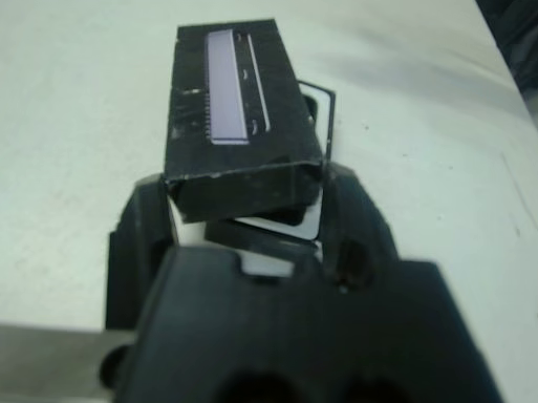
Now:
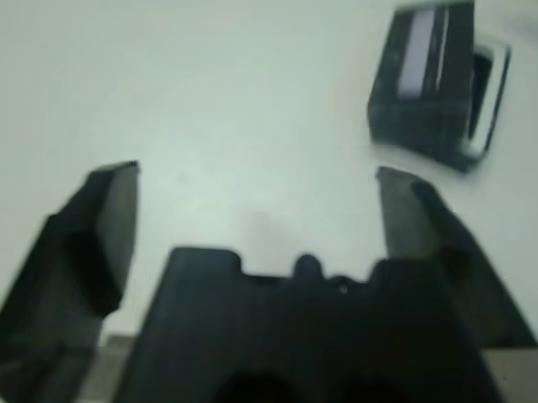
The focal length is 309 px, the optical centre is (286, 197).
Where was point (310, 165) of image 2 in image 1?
[49, 300]
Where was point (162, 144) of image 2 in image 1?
out of view
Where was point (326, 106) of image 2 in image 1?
[89, 182]
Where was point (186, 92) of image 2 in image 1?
out of view
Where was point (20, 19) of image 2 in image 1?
out of view
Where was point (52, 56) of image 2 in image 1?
out of view
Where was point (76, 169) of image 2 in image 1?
out of view
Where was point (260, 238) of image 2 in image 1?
out of view
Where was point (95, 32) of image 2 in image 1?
out of view
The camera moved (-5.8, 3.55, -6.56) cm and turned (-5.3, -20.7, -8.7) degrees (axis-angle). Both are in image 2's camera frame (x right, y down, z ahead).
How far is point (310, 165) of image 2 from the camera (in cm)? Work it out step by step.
Match in image 1: (49, 300)
Lens distortion: small
With the camera's turn undone = (49, 300) rotated by (5.3, 20.7, 8.7) degrees = (187, 232)
Shift in x = 187 - 310 = -123 px
Pixels from centre = 187 - 286 = -99 px
Depth = (focal length * move right - pixels from centre * move ahead) / shift = (309 * (-5.8) - (-99) * (-6.56)) / (-123) = (-1792.2 - 649.44) / (-123) = -2441.64 / (-123) = 19.9 cm
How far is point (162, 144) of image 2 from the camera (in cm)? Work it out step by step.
Match in image 1: out of view, so can't triangulate
Depth by eye: about 19.6 cm
